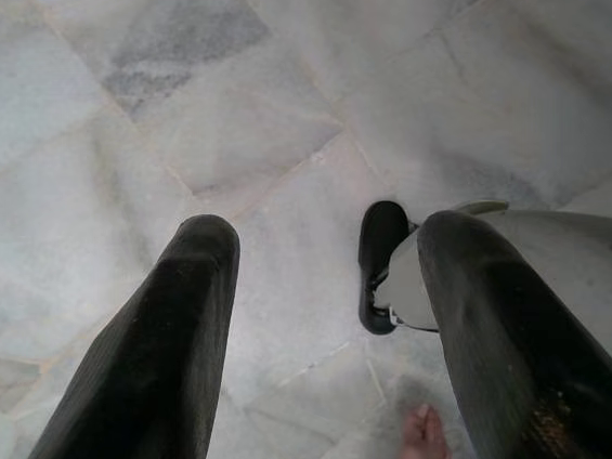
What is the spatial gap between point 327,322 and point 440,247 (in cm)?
58.2

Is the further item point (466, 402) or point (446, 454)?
point (446, 454)

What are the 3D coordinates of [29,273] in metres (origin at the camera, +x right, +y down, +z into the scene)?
(-0.419, 0.066, 0.665)

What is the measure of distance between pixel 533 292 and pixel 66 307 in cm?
72.7

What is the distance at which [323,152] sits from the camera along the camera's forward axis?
2.107 feet

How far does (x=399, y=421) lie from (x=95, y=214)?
54.8cm

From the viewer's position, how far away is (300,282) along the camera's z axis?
65.8 cm

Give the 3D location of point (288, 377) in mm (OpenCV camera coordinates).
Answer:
(-26, 220, 667)

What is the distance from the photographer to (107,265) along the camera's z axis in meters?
0.662

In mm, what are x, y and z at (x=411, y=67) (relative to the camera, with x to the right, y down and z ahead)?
(150, -232, 630)

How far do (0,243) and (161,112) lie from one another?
31.8 cm

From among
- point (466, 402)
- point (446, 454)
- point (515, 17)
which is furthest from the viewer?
point (515, 17)

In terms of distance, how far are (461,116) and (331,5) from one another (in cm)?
24.5

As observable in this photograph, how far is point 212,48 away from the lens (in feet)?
2.076

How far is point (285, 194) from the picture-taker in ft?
2.127

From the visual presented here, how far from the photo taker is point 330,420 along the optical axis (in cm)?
67.1

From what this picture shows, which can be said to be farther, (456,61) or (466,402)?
(456,61)

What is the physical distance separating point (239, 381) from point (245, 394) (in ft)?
0.070

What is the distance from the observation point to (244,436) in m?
0.672

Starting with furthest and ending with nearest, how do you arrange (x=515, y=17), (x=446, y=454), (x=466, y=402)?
(x=515, y=17)
(x=446, y=454)
(x=466, y=402)

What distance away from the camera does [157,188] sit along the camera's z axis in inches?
25.66

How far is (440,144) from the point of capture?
0.639m
